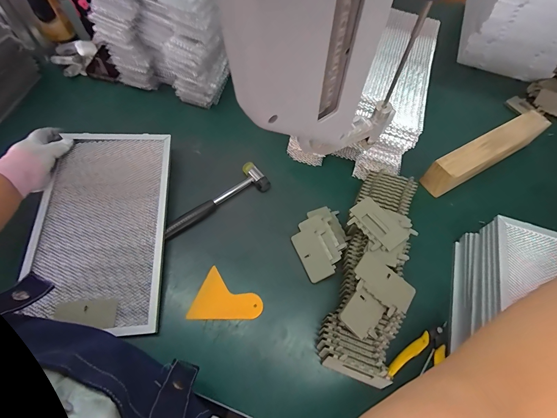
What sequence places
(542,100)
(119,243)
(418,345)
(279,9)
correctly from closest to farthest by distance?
(279,9)
(418,345)
(119,243)
(542,100)

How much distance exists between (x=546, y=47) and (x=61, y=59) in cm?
108.2

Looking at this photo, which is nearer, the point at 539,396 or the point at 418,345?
the point at 539,396

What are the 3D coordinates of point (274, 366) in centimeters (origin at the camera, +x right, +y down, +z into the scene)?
(-0.6, 22.3, 40.8)

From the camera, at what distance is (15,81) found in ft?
1.865

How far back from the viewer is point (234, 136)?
589 millimetres

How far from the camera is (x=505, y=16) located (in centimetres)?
63.5

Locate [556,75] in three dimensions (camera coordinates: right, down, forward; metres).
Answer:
(0.660, -0.318, 0.684)

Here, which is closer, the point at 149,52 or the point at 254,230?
the point at 254,230

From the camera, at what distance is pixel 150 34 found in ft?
1.775

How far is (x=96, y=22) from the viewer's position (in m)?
0.514

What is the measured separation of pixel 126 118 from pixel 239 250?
1.306 feet

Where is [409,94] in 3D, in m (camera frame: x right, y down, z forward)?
(0.220, -0.193, 0.484)

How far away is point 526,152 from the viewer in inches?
23.71

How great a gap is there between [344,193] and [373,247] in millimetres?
149

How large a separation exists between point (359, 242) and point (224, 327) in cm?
24.0

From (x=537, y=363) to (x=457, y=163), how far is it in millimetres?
364

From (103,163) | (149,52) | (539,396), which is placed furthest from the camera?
(149,52)

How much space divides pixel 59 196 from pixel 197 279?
10.85 inches

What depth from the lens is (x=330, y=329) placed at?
1.272ft

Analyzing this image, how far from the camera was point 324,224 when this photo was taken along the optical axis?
49.1 cm

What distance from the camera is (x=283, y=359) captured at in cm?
41.2

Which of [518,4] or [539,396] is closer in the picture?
[539,396]
